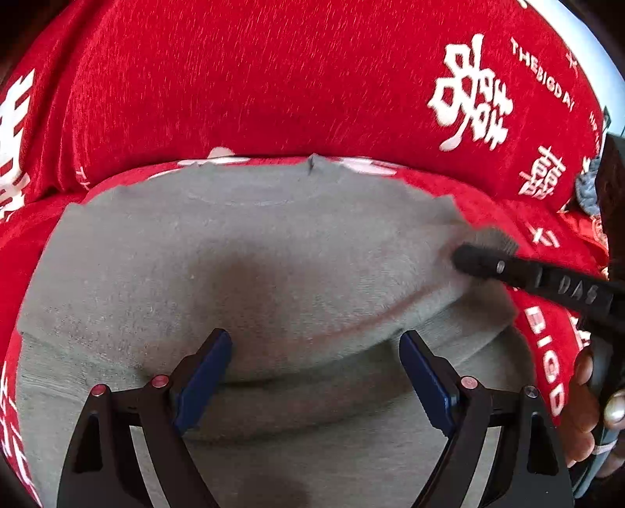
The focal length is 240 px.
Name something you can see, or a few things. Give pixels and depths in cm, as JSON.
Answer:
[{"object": "red cover", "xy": [254, 78], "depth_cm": 18.8}, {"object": "grey garment", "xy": [250, 254], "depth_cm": 15.9}]

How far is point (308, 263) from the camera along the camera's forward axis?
0.160 m

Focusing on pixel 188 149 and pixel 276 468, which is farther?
pixel 188 149

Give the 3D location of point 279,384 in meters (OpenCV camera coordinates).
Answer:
(-0.018, 0.059, 0.110)

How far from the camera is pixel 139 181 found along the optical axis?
0.229m

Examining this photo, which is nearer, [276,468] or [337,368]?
[276,468]

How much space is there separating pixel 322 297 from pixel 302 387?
2.11 inches

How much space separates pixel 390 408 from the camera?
0.363 ft

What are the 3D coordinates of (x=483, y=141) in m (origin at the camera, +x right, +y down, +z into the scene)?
(0.260, -0.193, 0.268)

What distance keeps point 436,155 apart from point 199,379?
375 millimetres

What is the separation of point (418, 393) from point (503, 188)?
0.501 metres

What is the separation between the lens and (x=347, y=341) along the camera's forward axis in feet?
0.394

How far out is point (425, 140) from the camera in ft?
0.891

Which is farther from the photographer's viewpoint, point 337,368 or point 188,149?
point 188,149

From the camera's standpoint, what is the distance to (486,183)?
355 millimetres

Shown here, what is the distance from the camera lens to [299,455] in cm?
9.2

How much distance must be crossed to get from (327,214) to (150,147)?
246mm

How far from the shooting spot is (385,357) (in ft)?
0.413
